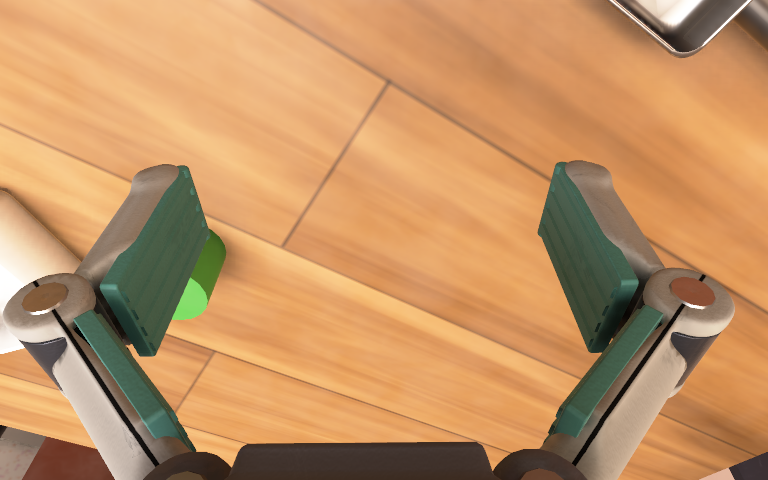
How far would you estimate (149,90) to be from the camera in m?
0.263

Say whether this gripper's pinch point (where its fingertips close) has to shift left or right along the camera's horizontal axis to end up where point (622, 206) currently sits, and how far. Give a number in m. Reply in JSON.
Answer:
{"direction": "right", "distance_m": 0.059}

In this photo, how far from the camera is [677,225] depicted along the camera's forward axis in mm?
317

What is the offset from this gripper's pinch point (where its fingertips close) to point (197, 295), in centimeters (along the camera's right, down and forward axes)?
(-11.3, 4.6, 16.7)

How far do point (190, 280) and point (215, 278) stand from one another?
26 millimetres

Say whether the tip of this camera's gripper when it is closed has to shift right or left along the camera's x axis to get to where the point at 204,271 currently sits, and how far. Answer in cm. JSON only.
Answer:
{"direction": "left", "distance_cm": 11.0}

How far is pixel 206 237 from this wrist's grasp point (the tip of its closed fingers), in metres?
0.049

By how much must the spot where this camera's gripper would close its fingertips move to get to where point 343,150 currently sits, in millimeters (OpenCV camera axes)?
(-21, -41, 149)

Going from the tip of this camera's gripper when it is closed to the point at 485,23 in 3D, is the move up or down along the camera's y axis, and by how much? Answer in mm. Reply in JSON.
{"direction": "up", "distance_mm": 94}

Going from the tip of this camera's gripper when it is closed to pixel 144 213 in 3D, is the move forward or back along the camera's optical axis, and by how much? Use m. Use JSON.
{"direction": "back", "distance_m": 0.025}

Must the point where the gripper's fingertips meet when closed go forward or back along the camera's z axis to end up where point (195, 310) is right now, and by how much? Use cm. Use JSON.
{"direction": "forward", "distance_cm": 17.6}

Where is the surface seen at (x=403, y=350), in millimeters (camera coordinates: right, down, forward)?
(16, 93, 409)

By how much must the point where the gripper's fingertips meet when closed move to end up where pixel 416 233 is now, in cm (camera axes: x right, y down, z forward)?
(2.5, 0.7, 19.0)

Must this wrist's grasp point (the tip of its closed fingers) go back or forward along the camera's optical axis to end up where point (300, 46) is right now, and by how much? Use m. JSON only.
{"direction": "forward", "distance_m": 0.110}

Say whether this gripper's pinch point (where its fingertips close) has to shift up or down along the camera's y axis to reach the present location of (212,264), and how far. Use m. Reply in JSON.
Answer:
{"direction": "down", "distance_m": 0.028}

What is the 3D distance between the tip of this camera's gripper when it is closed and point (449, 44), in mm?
144

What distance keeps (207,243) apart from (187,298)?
0.038m

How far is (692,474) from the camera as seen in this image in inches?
21.68

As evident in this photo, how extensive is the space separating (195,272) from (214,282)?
2.2cm

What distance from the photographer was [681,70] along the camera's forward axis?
0.251 metres
